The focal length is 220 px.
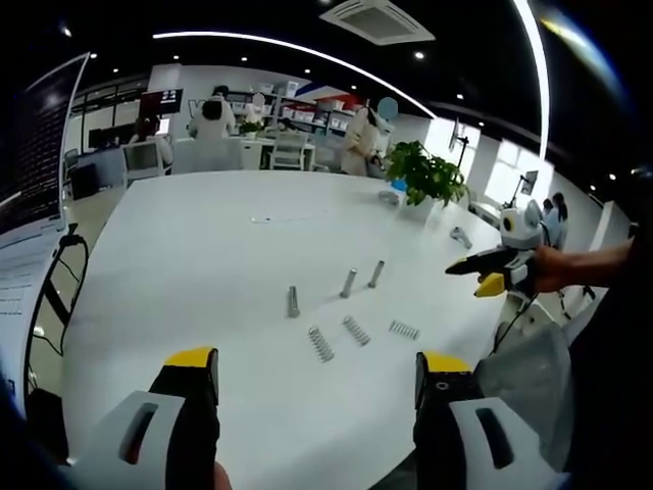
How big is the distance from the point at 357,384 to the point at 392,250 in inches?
16.14

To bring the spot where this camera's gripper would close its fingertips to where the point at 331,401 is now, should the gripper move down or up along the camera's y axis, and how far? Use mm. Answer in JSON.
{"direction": "down", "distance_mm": 117}

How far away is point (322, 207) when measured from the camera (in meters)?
0.750

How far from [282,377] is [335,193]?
32.67 inches

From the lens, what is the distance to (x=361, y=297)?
38.8 centimetres

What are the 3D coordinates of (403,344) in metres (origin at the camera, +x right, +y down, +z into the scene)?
(0.133, 0.145, 0.308)

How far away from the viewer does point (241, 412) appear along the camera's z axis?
178mm

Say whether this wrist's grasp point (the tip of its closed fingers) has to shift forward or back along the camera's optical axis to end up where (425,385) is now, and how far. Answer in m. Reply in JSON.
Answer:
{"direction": "back", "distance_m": 0.041}

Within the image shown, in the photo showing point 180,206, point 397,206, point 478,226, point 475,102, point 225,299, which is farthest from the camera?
point 475,102

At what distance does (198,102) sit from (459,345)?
599.8 cm

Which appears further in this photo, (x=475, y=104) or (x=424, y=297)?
(x=475, y=104)

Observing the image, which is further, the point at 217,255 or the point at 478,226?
the point at 478,226

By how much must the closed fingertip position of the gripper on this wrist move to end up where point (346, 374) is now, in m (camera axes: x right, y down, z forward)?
(0.030, 0.099, 0.135)

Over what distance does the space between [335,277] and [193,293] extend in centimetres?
26.5

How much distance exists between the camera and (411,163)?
777mm

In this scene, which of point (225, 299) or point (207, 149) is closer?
point (225, 299)

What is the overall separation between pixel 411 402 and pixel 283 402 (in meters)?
0.168

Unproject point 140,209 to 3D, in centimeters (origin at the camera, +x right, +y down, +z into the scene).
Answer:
(-56.3, -13.8, 48.8)

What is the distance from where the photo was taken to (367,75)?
3.554 m

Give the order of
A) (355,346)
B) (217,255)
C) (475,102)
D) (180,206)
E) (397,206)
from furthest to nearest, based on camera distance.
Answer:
(475,102) → (397,206) → (180,206) → (217,255) → (355,346)

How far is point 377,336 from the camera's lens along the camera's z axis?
0.315 m

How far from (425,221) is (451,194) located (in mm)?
180

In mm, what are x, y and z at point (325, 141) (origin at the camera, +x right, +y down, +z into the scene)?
(66, -1464, 2535)

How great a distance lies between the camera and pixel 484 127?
12.001 feet

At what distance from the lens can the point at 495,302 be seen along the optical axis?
1.504 ft

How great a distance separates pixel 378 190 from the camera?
4.020ft

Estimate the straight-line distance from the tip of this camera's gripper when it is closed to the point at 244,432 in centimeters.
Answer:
16.0
